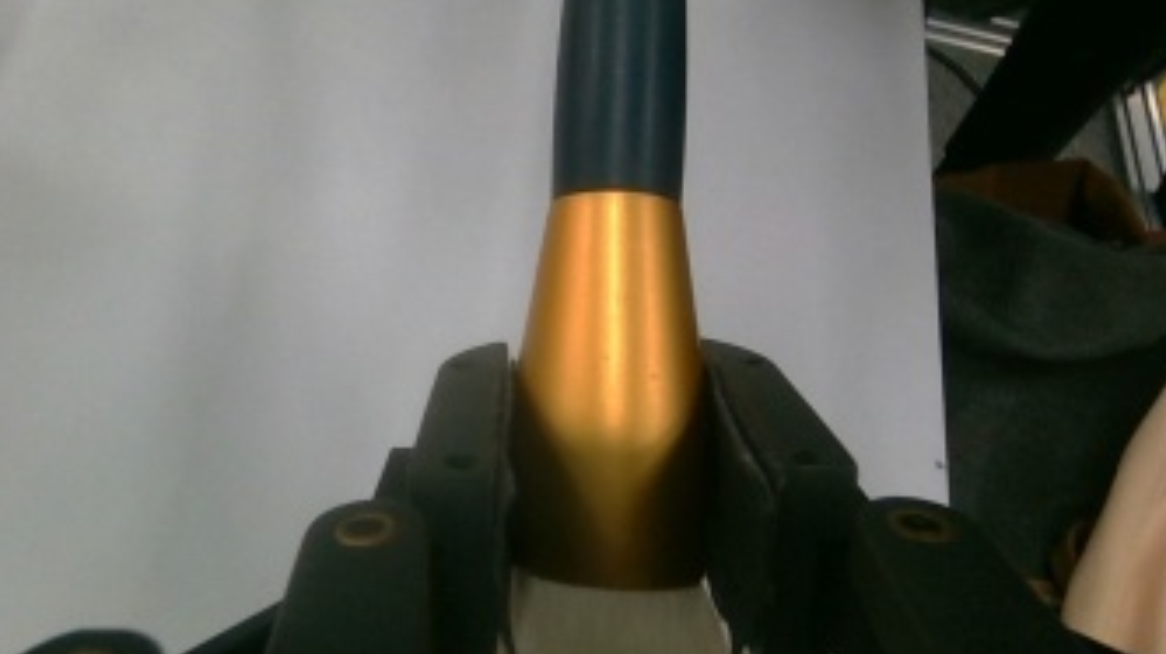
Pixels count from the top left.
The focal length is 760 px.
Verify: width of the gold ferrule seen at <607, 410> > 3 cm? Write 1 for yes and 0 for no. 0
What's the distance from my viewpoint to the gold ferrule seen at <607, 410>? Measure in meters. 0.075 m
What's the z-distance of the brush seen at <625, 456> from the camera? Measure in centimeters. 7.5 cm
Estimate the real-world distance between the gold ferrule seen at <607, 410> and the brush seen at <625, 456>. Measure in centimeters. 0.5 cm
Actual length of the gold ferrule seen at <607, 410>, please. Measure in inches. 1.5 in
